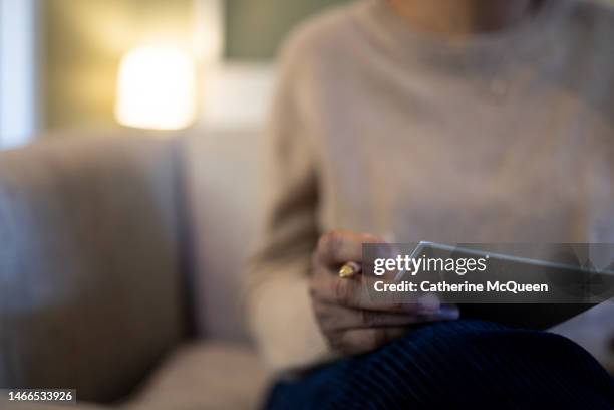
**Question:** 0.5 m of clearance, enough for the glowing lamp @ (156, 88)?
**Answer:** Yes

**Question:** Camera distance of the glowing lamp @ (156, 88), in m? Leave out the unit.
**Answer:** 2.55

